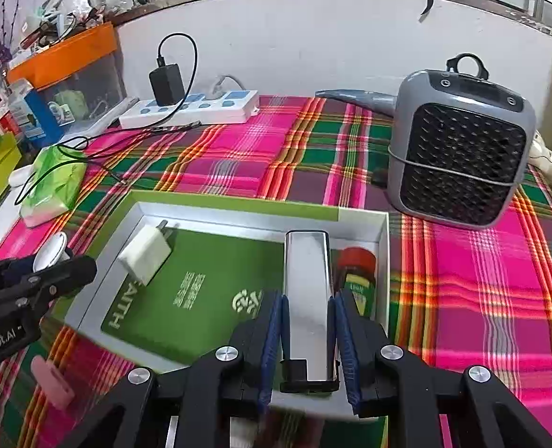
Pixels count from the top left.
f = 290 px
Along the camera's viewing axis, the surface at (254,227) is 25.3 cm out.
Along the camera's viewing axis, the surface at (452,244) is 21.8 cm out.
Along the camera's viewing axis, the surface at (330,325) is 11.4 cm out.
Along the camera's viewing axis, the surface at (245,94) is 42.7 cm out.
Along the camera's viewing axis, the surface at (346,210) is 21.3 cm out.
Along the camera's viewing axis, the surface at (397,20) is 40.7 cm out.
